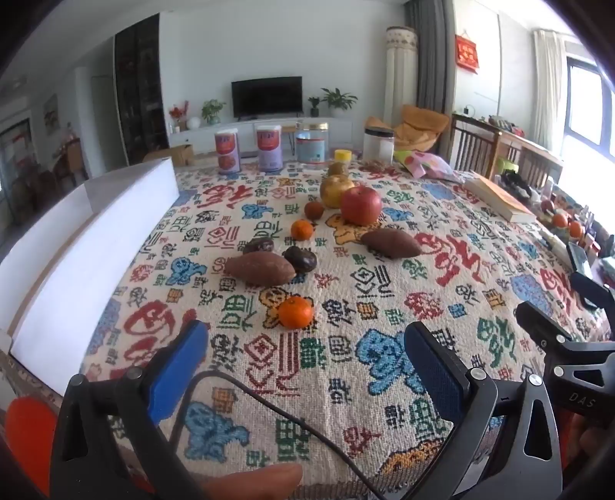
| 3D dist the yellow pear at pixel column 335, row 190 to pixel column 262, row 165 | 28cm |
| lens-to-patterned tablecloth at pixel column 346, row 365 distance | 20cm |
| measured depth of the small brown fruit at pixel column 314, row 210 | 38cm |
